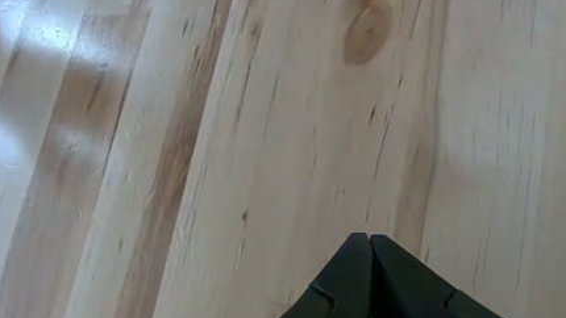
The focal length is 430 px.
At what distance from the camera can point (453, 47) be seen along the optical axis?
0.152m

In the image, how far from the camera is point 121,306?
180 millimetres

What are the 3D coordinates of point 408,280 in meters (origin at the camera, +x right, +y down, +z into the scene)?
(0.023, 0.023, 0.075)

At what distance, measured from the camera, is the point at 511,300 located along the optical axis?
121 millimetres

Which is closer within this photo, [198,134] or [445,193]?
[445,193]

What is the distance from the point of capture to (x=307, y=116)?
16.9cm

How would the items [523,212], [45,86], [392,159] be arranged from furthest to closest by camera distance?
[45,86]
[392,159]
[523,212]

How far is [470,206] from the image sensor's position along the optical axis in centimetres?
13.4

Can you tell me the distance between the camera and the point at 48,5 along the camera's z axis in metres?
0.253

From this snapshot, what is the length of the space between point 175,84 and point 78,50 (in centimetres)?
6.8

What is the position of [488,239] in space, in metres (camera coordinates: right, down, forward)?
(0.066, 0.026, 0.129)

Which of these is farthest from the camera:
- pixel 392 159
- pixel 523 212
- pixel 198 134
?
pixel 198 134

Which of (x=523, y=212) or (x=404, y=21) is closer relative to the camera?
(x=523, y=212)

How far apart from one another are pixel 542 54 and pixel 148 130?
16.3 centimetres

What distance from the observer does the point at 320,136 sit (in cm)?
16.4

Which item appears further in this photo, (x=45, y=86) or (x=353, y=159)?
(x=45, y=86)

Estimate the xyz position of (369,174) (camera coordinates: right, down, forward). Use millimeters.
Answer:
(31, 6, 152)

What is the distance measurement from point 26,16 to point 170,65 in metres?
0.110

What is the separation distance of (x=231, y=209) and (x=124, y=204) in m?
0.053

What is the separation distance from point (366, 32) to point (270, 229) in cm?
8.6

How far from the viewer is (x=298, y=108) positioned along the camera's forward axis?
171 mm

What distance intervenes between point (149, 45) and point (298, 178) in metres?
0.105

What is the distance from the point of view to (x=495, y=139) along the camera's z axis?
0.137 meters
